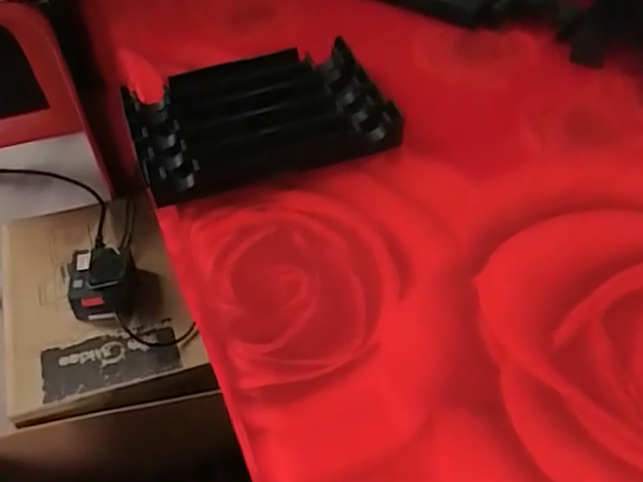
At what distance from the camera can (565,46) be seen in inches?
24.40

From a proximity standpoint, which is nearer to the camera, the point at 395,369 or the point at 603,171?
the point at 395,369

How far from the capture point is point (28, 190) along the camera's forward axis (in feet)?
4.084

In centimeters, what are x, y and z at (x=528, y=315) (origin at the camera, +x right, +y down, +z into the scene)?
(13.1, 4.8, 42.2)

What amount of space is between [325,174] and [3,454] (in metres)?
0.501

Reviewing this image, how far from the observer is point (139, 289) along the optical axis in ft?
2.629

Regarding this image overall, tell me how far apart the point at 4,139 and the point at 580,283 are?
777 mm

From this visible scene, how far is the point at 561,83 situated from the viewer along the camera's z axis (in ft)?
1.917

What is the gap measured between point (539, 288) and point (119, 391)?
494 millimetres

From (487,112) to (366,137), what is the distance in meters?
0.109

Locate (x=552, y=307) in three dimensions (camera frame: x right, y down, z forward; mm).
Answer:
(148, 42, 428)

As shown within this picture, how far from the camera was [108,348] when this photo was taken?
766mm

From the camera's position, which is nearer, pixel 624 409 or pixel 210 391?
pixel 624 409

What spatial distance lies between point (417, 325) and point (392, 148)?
0.546ft

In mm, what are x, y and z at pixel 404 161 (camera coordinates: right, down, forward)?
(64, -62, 509)

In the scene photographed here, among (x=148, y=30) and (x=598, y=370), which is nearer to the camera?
(x=598, y=370)

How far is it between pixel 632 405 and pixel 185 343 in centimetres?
52.7

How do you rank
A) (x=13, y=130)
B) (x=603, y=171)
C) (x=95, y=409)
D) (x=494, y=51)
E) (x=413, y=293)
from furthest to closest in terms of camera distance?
(x=13, y=130) → (x=95, y=409) → (x=494, y=51) → (x=603, y=171) → (x=413, y=293)

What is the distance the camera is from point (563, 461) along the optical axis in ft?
1.159

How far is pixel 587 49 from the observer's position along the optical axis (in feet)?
2.017

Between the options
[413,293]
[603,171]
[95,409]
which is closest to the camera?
[413,293]

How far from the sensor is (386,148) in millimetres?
521

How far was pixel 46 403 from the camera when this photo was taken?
0.705m
